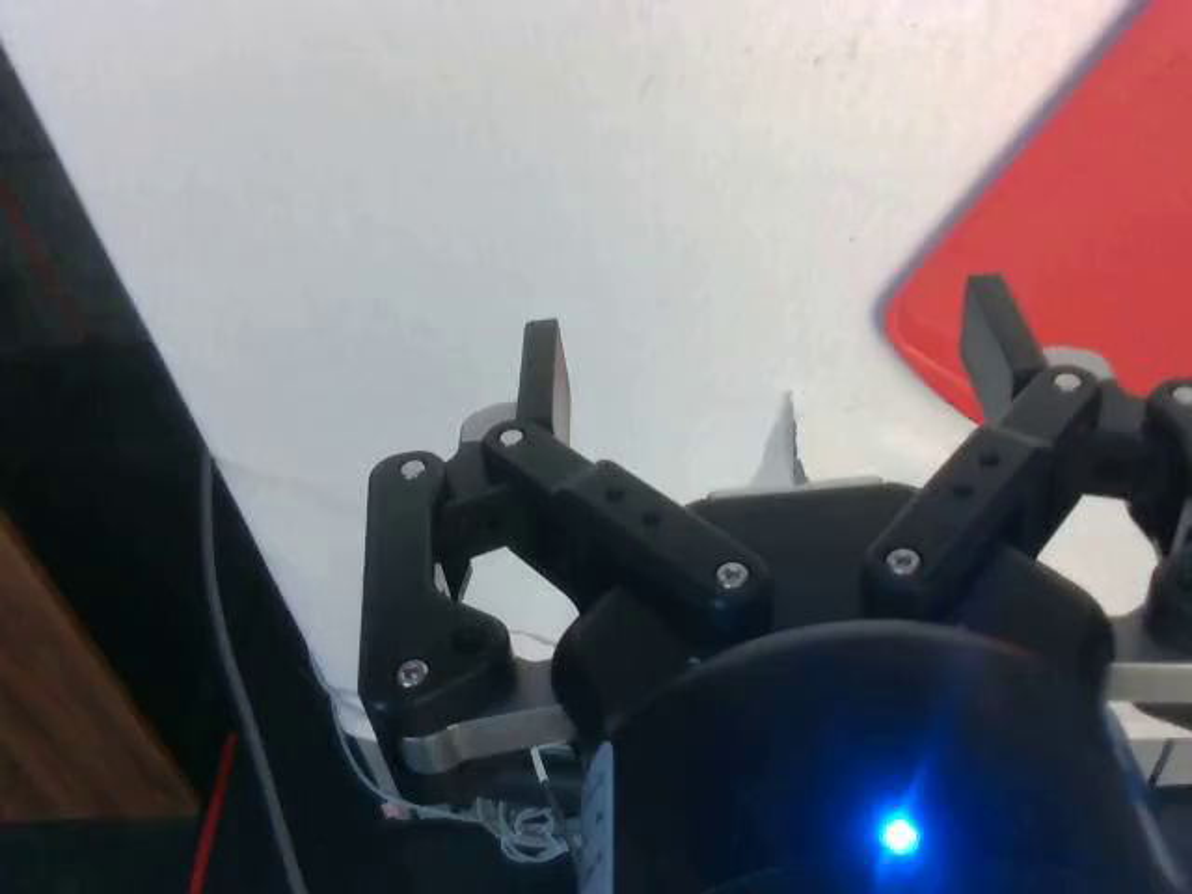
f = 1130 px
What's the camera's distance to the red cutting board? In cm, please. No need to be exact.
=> 60 cm
